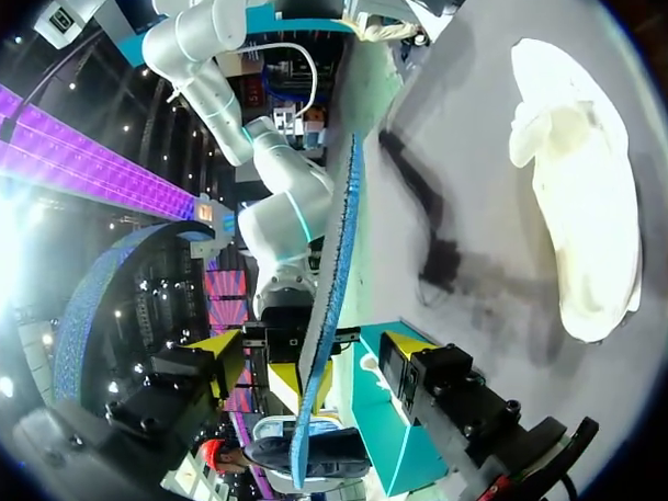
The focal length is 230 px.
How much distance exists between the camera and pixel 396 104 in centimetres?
52.4

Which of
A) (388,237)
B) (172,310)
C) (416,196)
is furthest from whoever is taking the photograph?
(172,310)

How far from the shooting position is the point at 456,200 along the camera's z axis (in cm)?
36.5

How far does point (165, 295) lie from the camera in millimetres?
4631

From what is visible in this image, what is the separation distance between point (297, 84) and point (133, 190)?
4.077 m

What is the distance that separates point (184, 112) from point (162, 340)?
6.167 meters

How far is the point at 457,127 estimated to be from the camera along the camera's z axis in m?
0.322

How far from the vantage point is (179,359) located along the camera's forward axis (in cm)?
6.0

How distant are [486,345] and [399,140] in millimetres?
518

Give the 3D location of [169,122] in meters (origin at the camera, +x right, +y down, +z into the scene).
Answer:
(-4.168, -3.320, 4.157)

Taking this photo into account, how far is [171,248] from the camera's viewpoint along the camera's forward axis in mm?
4904

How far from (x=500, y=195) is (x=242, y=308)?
692.1cm

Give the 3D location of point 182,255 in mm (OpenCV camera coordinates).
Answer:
(-4102, 150, 5358)

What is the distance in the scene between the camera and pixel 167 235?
428.2cm

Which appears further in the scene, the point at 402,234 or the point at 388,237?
the point at 388,237

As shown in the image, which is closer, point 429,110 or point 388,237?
point 429,110

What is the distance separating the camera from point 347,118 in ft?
11.336
